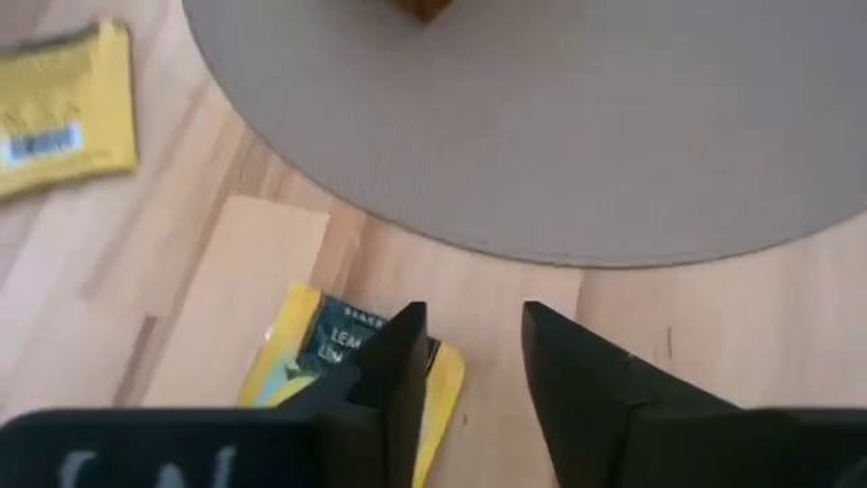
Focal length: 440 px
(1) Is the yellow packet located at column 68, row 134 leftward or rightward of the gripper?
a) left
b) right
Solution: a
(2) find the forward offset of the yellow packet located at column 68, row 134 from the fingertips along the tool axis
a) 3.2 inches
b) 28.3 inches
c) 6.6 inches
d) 13.6 inches
Solution: a
